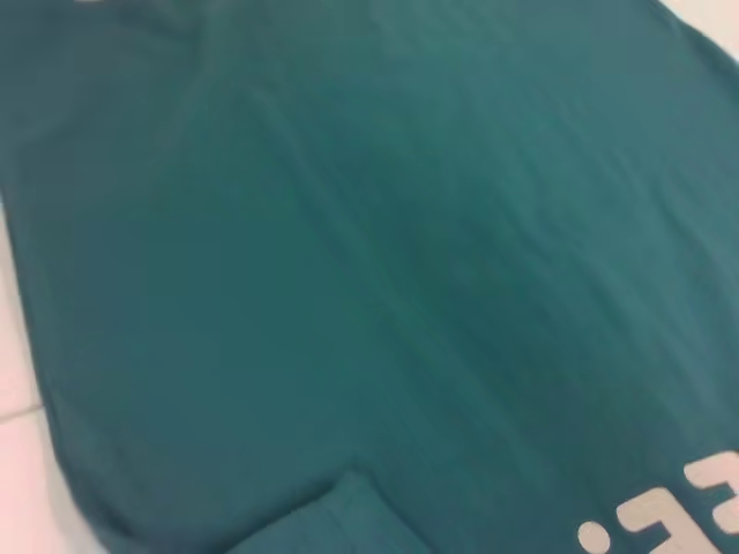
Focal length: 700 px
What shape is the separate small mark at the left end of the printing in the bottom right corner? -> It is a round dot.
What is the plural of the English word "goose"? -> Geese
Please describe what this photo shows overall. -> A teal piece of fabric, probably a garment, is spread over a pale surface and fills most of the view. It has some soft creases and a folded part at the bottom, with pale printed characters in the lower right corner. The picture is slightly blurry.
Let me know the depth of the point at x=256, y=477. -> Approximately 0.292 m.
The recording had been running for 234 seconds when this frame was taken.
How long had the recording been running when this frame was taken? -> 234 seconds
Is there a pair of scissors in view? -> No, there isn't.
Quick one: depth of the point at x=306, y=402? -> Approximately 0.318 m.
What depth would a depth sensor at the camera report for the lettering seen at x=681, y=513? -> Approximately 0.302 m.
